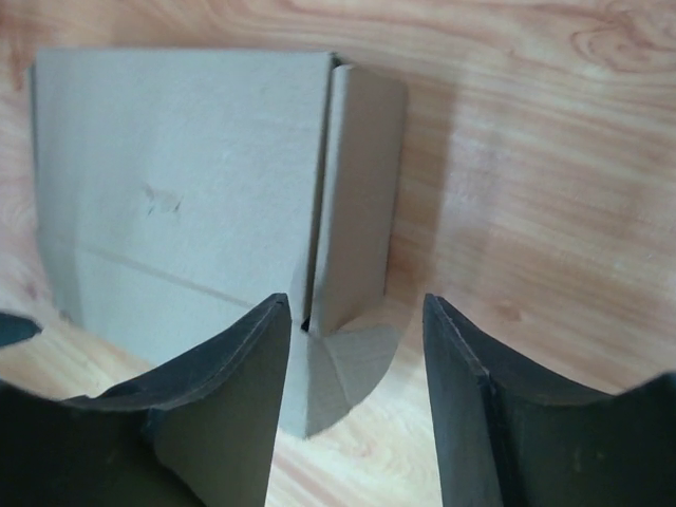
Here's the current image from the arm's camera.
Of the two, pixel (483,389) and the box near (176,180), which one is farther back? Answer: the box near (176,180)
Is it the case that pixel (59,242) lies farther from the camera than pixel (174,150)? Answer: yes
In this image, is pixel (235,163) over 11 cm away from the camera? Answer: yes
